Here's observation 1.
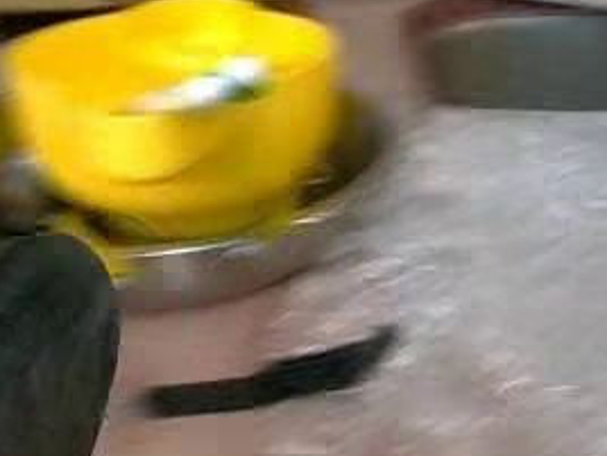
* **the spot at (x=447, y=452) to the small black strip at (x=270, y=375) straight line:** 0.058 m
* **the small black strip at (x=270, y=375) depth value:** 0.230 m
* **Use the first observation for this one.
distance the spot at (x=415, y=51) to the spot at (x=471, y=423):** 0.355 m
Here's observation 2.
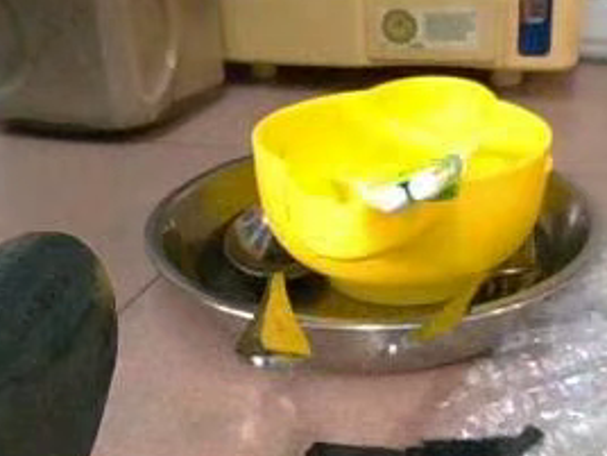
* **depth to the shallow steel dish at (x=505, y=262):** 0.315 m
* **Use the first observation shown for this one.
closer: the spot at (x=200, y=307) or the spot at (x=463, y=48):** the spot at (x=200, y=307)
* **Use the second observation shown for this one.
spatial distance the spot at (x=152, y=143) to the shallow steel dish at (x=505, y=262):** 0.251 m
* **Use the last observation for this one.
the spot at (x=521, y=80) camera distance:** 0.566 m
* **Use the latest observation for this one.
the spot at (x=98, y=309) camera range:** 0.098 m
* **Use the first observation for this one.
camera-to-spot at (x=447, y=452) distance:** 0.188 m
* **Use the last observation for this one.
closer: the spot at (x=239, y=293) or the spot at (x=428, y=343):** the spot at (x=428, y=343)
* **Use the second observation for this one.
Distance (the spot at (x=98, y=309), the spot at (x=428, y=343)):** 0.187 m
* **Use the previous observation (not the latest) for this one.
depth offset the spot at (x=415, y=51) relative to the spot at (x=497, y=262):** 0.280 m
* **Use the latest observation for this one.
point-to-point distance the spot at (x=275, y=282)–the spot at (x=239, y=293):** 0.025 m
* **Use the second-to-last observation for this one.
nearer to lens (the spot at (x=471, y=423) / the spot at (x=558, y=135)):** the spot at (x=471, y=423)
